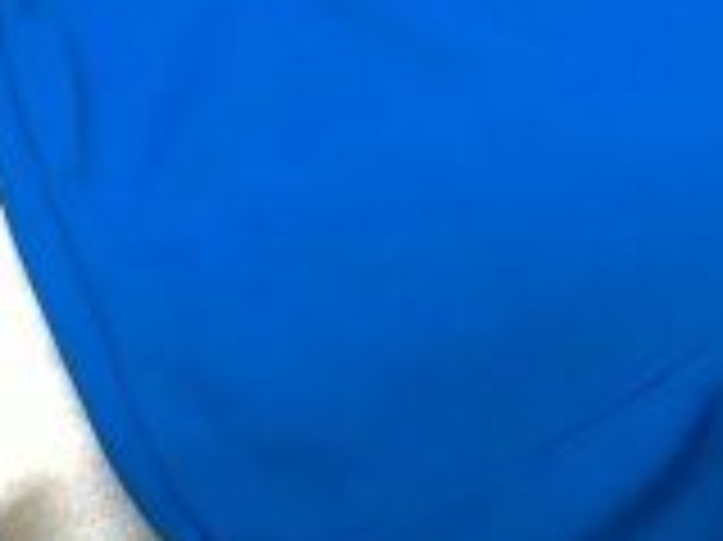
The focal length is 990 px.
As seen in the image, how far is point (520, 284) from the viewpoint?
107 mm

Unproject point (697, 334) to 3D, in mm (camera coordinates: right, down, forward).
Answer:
(35, 7, 105)

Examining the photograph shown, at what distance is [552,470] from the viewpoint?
94mm

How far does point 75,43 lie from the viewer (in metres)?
0.128

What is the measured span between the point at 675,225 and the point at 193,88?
60 mm

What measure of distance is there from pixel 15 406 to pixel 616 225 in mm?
69

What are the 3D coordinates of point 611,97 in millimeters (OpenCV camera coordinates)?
(31, -21, 128)

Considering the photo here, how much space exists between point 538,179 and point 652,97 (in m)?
0.022

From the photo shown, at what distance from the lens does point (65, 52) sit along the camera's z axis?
0.126 meters

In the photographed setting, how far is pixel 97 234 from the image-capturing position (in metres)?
0.108

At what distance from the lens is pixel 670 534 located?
0.092 m

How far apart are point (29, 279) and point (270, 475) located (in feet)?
0.118

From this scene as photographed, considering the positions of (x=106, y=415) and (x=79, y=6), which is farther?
(x=79, y=6)

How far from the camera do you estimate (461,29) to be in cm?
13.4

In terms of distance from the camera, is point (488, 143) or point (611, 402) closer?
point (611, 402)

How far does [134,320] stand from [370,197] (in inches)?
1.19

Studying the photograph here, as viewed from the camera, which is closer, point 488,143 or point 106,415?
point 106,415

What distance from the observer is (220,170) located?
11.5cm

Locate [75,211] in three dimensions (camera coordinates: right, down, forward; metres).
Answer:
(-0.032, -0.007, 0.110)

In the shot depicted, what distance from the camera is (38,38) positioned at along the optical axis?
12.9 centimetres
